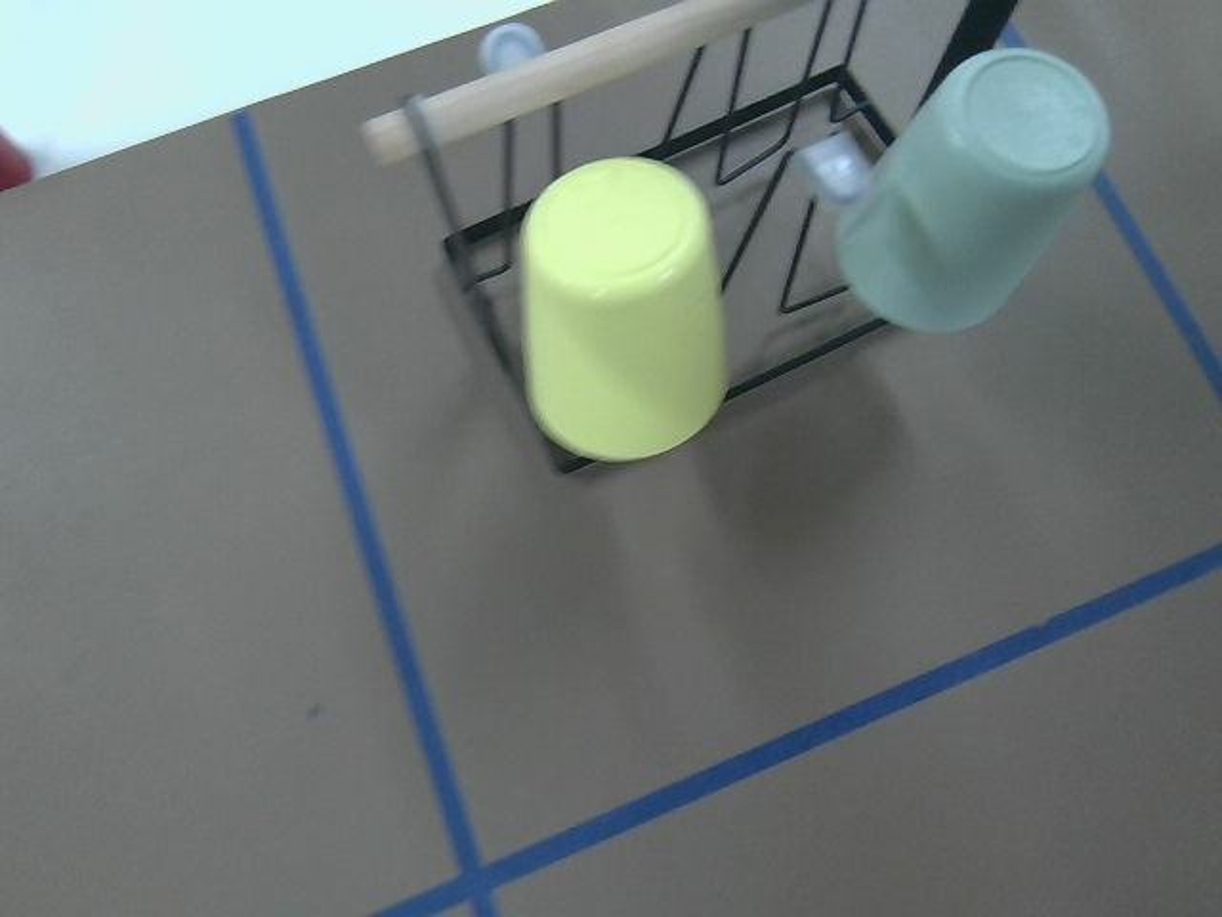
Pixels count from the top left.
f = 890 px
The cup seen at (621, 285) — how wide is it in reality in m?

0.064 meters

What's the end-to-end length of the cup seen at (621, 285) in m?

0.103 meters

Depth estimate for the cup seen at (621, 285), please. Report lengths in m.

0.256 meters

